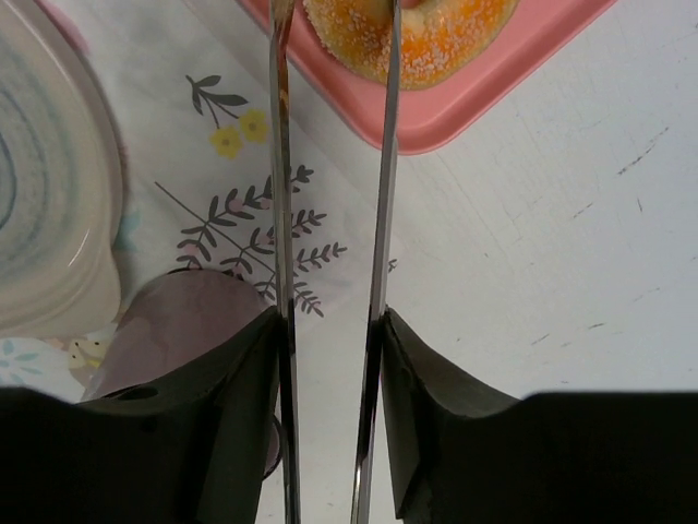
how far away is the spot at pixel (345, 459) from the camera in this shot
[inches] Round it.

14 in

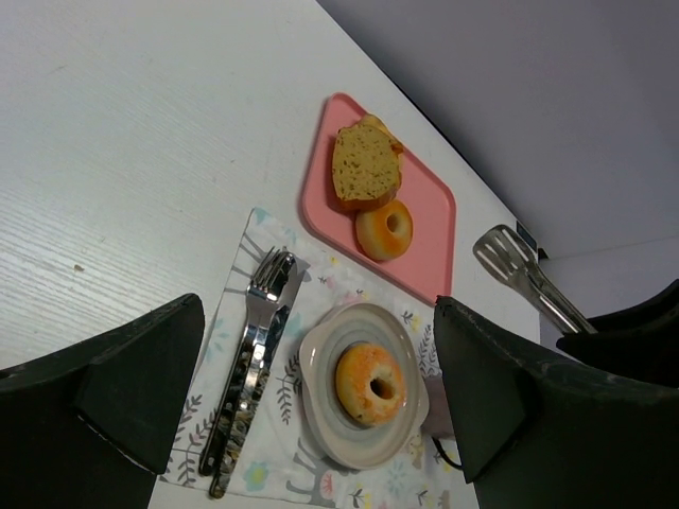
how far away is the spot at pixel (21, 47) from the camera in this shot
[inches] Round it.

13 in

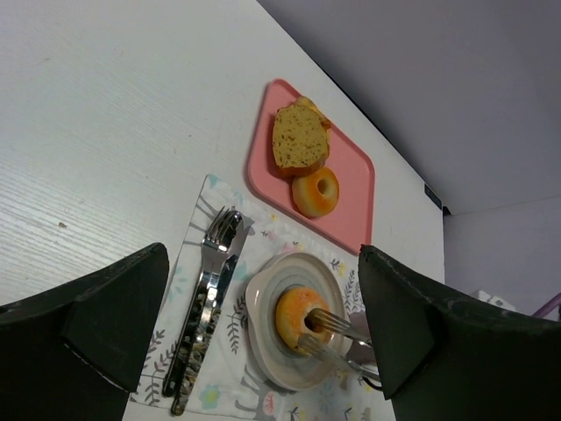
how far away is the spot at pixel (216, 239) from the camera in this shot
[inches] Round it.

16 in

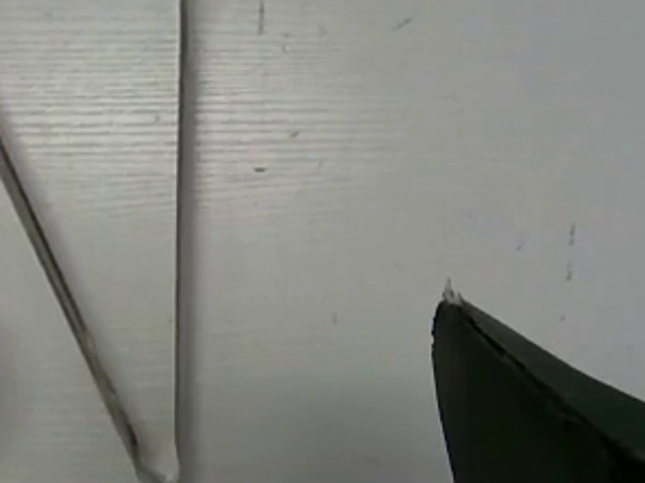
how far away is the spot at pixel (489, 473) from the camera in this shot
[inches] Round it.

5 in

